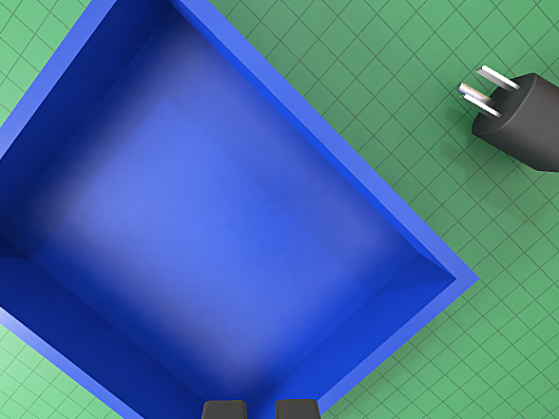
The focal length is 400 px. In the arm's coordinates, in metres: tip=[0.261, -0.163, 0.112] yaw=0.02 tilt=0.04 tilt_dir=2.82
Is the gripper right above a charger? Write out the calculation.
Charger: pixel (533, 121)
Where the gripper would land: (266, 280)
Offset right in the image: about 0.111 m
Offset up in the image: about 0.079 m
Image right, in the arm's axes = (cos(yaw), sin(yaw)) = (cos(0.02), sin(0.02)) = (1.000, 0.020)
Image up, in the arm's axes = (-sin(yaw), cos(yaw)) = (-0.020, 1.000)
Move = offset right * image right + offset up * image up = 0.111 * (1.000, 0.020) + 0.079 * (-0.020, 1.000) = (0.109, 0.081) m
New position = tip + move = (0.261, -0.163) + (0.109, 0.081) = (0.370, -0.082) m
Distance to move = sqrt(0.109^2 + 0.081^2) = 0.136 m
Lined up (within 0.02 m)? 0.136 >= 0.02, so no
